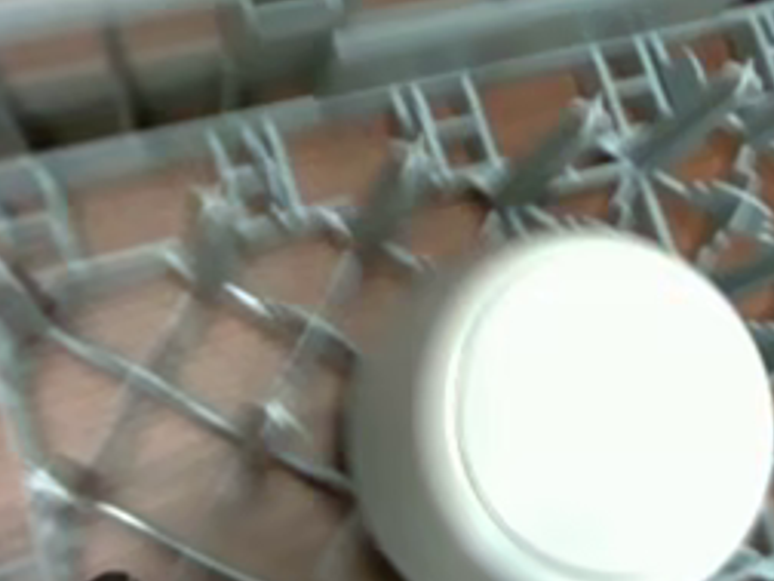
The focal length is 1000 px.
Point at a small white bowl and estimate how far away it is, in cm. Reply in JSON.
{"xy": [560, 434], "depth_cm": 24.2}
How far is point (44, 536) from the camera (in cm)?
28.8
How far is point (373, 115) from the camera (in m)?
0.349
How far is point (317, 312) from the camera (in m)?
0.327
